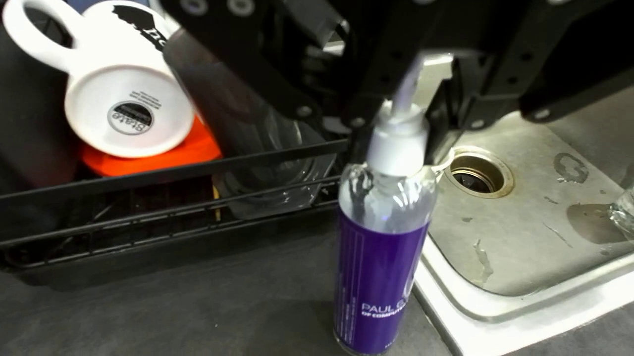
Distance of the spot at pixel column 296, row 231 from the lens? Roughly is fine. ~12 inches
